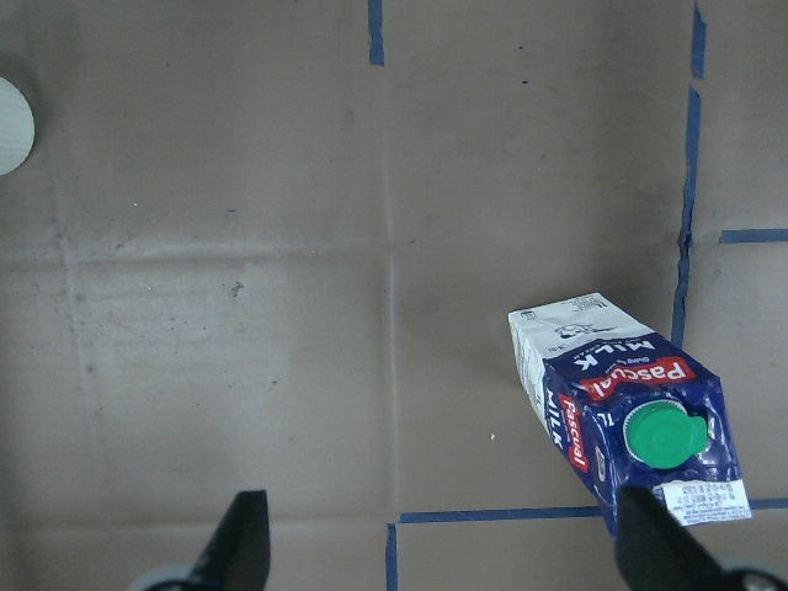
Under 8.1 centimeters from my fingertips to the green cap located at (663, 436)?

No

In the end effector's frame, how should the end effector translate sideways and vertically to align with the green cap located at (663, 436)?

Right: 11.6 centimeters; down: 2.3 centimeters

